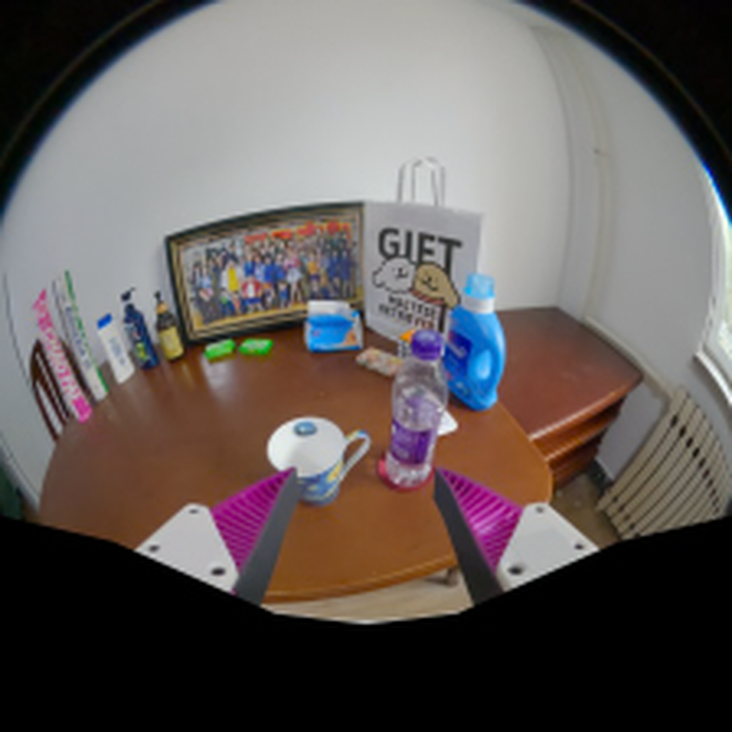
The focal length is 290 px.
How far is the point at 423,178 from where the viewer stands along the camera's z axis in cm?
73.5

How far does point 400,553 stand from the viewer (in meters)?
0.306

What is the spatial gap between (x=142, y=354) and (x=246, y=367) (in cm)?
35.3

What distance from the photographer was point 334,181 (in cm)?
69.2

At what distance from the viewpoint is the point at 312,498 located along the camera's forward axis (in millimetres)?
344

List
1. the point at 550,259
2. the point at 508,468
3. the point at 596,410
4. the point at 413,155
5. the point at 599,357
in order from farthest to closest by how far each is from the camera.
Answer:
the point at 550,259, the point at 599,357, the point at 413,155, the point at 596,410, the point at 508,468

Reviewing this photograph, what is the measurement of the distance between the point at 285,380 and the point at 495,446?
1.470 ft

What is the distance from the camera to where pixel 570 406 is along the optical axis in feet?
1.979

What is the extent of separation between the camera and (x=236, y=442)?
0.463m

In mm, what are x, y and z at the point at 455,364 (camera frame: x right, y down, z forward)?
(168, 0, 527)

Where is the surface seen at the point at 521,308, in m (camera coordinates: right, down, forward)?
(0.675, -0.245, 1.111)

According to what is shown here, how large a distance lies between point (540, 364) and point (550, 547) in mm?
851

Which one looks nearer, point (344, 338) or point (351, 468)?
point (351, 468)

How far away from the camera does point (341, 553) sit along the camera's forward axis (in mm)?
307

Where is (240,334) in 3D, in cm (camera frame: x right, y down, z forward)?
(-37.4, -8.6, 77.7)

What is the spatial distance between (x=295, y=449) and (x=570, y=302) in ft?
4.463

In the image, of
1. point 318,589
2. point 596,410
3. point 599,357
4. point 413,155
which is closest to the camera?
point 318,589

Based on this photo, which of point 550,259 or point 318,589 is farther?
point 550,259

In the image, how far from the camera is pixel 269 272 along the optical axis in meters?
0.740

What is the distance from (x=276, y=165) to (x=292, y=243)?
0.811ft

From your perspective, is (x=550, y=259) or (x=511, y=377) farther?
(x=550, y=259)

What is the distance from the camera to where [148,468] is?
15.25 inches

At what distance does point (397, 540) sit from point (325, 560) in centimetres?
9.8
